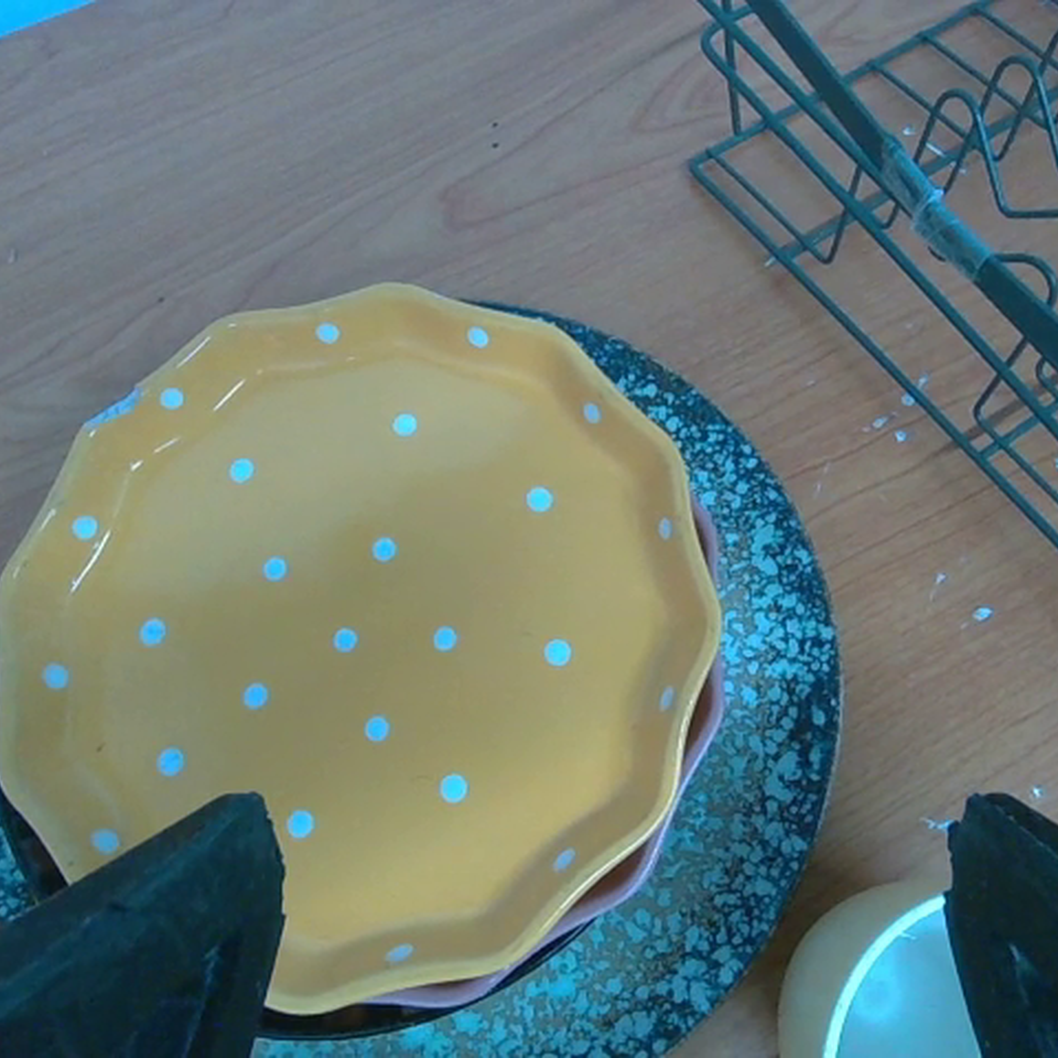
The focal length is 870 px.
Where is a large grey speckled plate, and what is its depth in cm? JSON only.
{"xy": [776, 662], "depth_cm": 27.9}
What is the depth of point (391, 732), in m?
0.24
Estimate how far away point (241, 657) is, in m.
0.24
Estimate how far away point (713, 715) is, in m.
0.23
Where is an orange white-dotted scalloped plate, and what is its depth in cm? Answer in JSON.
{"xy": [369, 640], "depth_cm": 24.4}
